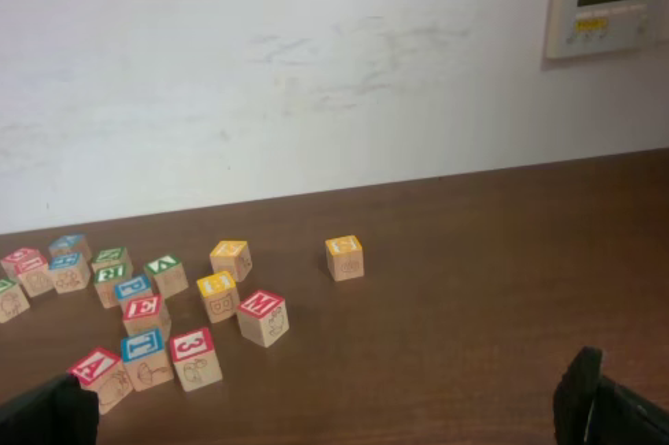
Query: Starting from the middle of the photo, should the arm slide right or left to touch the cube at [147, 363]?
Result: left
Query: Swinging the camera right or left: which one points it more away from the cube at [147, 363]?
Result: right
